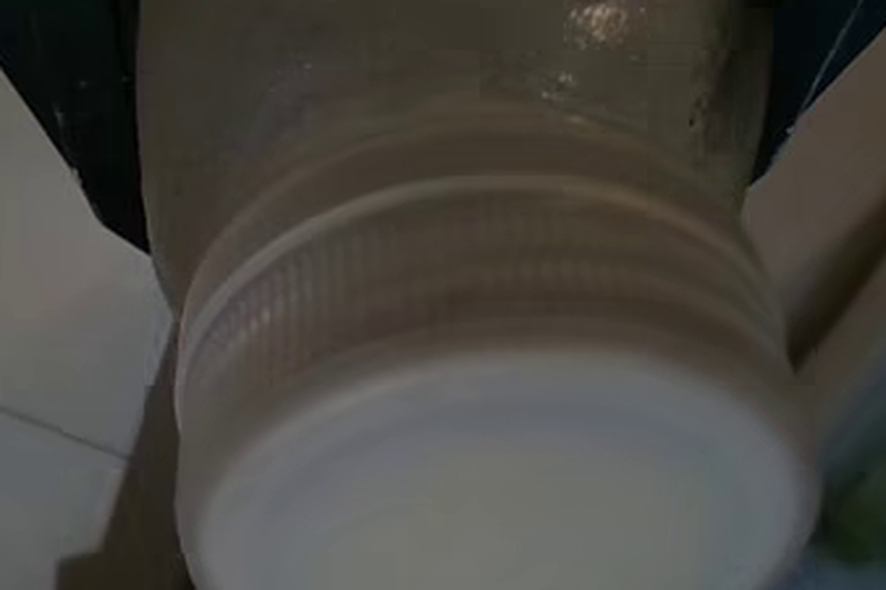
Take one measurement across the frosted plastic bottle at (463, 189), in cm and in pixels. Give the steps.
Actual span ≈ 4.3 cm
Edges: (151, 221), (751, 160)
Span in pixels = sqrt((751 - 151)^2 + (221 - 160)^2) = 603 px
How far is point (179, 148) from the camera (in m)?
0.07
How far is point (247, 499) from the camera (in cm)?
6.4
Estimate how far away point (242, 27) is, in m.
0.07
